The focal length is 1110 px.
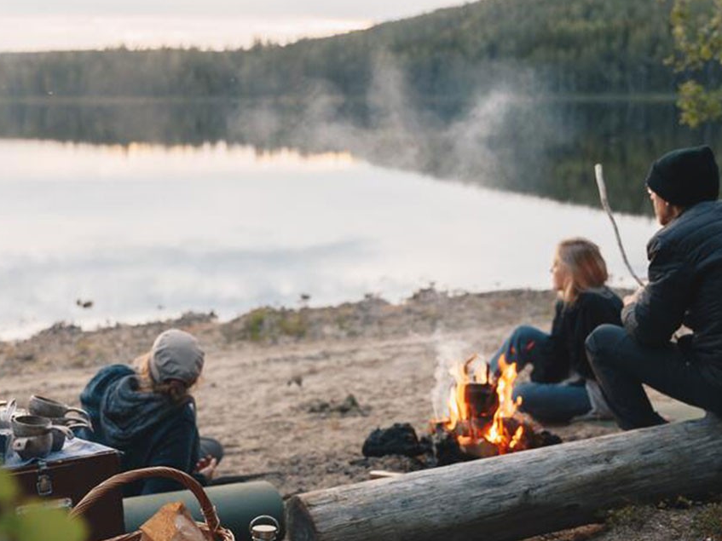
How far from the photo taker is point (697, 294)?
5936 millimetres

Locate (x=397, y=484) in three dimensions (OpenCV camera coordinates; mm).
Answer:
(172, 1005, 5218)

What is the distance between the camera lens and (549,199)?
116 ft

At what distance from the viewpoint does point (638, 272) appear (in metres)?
21.5

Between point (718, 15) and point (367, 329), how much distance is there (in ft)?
19.5

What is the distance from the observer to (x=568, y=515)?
5.41 m

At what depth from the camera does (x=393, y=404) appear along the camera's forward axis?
31.1 feet

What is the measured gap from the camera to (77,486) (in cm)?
492

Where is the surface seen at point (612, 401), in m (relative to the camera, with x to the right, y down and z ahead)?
(1.50, 0.78, 6.66)

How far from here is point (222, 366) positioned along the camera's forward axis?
1227cm

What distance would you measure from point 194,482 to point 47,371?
9.18 meters

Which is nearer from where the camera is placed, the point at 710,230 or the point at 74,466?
the point at 74,466

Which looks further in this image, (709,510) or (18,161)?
(18,161)

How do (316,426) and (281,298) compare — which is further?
(281,298)

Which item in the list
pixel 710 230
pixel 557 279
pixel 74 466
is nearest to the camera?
pixel 74 466

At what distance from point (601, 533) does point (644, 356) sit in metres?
1.31

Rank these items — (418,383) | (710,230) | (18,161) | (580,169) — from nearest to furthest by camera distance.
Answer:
(710,230) → (418,383) → (580,169) → (18,161)

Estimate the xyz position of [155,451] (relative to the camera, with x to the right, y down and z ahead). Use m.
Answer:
(-1.10, 0.97, 5.93)

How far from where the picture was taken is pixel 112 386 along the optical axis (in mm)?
5998

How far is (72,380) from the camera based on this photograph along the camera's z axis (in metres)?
12.0

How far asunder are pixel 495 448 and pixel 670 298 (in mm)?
1487

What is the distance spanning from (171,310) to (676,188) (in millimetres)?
13499

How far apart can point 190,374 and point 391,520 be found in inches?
54.7
